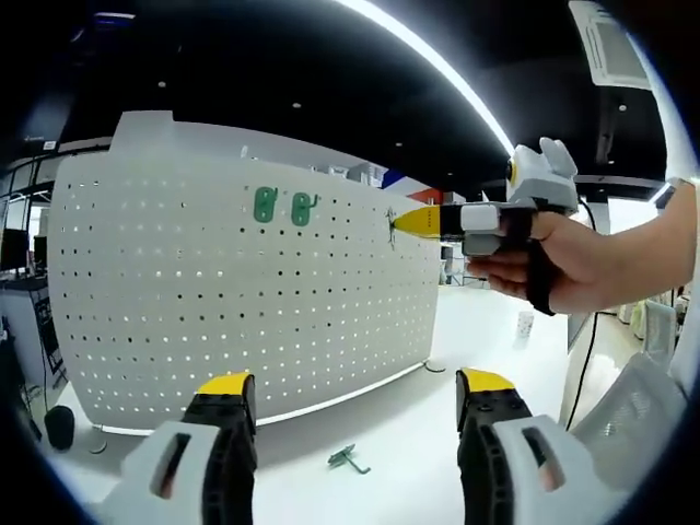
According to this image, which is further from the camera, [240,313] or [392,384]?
[392,384]

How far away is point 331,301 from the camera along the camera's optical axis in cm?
33.5

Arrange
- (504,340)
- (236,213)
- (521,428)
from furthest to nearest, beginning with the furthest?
(504,340)
(236,213)
(521,428)

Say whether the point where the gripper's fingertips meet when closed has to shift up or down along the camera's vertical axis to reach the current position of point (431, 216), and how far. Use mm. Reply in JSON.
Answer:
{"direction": "up", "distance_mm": 95}

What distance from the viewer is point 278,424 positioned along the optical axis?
278 millimetres

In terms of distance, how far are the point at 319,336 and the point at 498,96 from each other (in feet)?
10.280

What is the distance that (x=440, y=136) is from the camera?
2818 millimetres

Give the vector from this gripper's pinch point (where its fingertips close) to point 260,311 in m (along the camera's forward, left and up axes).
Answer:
(0.146, 0.113, -0.005)

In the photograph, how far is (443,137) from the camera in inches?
111.75

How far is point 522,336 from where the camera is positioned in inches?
25.10

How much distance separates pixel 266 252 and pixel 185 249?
101 millimetres

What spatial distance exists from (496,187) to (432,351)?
5366 mm

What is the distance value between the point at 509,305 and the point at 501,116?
265.2 cm

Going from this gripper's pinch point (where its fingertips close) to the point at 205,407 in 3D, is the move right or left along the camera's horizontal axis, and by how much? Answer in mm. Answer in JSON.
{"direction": "left", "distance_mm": 52}

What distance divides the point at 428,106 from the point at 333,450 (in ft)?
10.169

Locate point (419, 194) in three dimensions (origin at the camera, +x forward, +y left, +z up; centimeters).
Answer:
(436.2, -133.5, 146.6)

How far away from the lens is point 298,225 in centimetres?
29.2

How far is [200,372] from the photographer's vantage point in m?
0.221

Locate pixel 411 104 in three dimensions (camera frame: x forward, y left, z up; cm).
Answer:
(220.0, -70.1, 193.9)

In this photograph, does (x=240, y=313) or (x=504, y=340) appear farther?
(x=504, y=340)

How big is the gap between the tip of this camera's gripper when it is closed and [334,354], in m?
0.239

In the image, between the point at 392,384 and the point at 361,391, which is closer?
the point at 361,391

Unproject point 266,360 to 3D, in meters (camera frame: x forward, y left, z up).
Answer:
(0.277, 0.116, -0.125)

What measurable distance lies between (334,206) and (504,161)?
4.524 meters

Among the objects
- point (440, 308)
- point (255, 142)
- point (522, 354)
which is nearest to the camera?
point (522, 354)

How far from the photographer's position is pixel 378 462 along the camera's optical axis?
0.217 metres

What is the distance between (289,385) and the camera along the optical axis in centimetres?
30.0
